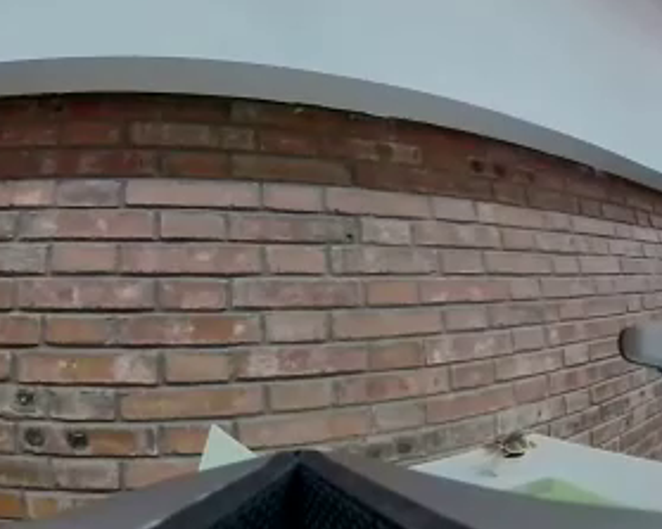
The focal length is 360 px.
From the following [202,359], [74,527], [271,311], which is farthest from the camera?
[271,311]

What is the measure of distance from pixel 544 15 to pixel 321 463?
1281 millimetres

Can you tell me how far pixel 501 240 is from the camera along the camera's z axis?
80.1cm

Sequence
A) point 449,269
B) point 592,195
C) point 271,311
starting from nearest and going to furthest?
point 271,311 < point 449,269 < point 592,195

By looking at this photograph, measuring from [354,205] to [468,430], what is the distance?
0.51m

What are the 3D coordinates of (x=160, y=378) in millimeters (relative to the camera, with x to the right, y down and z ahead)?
(-266, 181, 509)

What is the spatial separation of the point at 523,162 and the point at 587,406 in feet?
2.18

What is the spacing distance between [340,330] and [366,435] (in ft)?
0.64

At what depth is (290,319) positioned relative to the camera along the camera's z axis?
0.60 meters

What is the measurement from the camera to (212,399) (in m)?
0.53

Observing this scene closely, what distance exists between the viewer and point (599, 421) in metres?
0.83

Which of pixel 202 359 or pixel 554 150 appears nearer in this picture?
pixel 202 359

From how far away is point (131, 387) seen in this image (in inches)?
19.39

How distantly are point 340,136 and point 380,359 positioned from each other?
0.44m

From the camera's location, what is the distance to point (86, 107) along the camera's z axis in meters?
0.54

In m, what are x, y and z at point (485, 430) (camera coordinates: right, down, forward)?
(0.329, 0.346, 0.693)

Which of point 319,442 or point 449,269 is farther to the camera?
point 449,269

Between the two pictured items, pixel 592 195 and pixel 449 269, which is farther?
pixel 592 195

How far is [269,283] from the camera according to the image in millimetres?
599

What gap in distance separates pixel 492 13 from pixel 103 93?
913mm

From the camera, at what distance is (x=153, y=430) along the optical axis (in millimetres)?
489

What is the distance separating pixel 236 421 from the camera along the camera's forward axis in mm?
537

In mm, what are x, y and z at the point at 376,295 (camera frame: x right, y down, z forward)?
(84, 57, 664)
